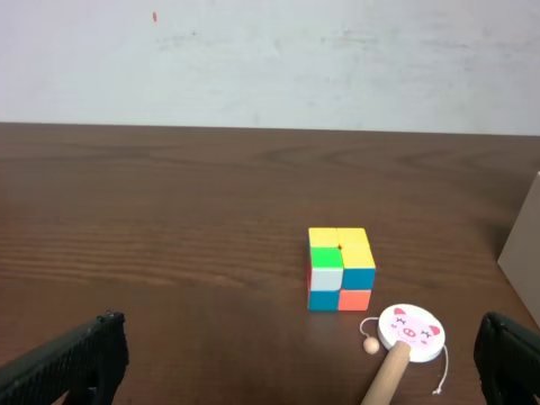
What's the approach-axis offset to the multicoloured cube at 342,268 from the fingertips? Approximately 0.158 meters
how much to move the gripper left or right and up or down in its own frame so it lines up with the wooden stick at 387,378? Right by 0.061 meters / down by 0.142 meters
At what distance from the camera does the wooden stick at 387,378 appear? Approximately 0.245 meters
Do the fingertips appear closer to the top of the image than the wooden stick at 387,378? Yes
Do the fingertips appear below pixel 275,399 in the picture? No
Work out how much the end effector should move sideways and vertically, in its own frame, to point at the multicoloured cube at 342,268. Right by 0.035 meters / down by 0.095 meters
